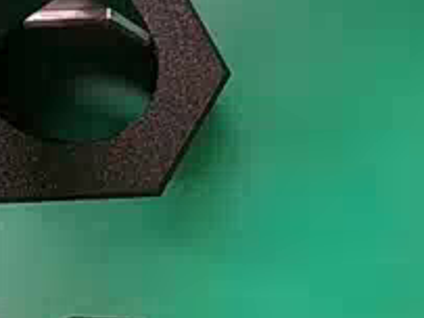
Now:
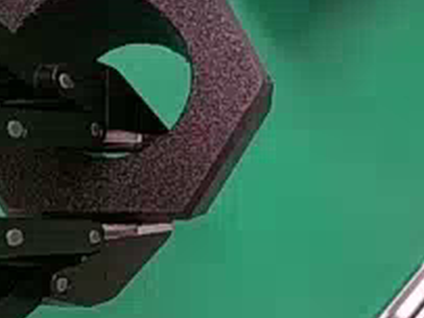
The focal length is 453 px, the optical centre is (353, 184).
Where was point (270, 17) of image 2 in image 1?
out of view
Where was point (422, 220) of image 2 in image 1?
out of view
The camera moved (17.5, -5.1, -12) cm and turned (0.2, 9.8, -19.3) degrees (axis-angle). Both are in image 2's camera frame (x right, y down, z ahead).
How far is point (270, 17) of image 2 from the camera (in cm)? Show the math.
Same point in image 1: out of view, so can't triangulate
Depth by eye ≈ 39.0 cm
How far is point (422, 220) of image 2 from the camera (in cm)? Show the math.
Same point in image 1: out of view, so can't triangulate
Depth by eye ≈ 54.3 cm
